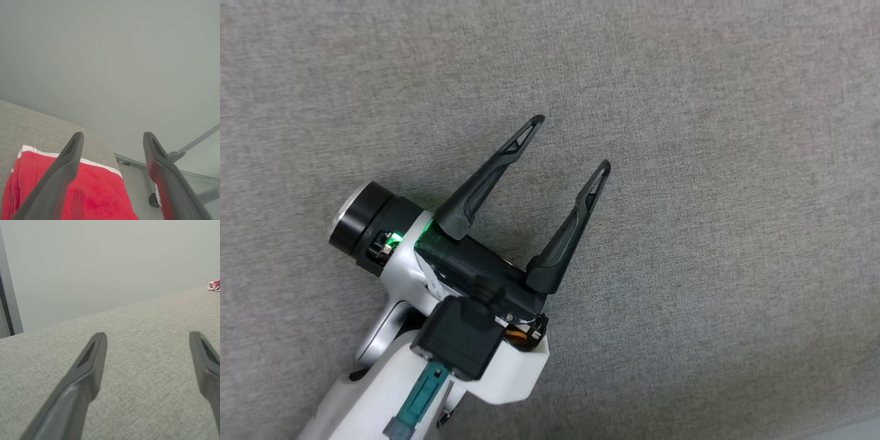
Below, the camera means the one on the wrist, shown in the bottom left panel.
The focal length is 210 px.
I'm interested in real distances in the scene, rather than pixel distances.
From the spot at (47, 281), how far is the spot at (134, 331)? Approximately 39.4 cm.
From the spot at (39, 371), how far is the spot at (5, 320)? Approximately 43.4 cm.
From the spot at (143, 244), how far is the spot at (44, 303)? Approximately 35.8 cm.
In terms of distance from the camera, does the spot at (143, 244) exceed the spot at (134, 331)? yes
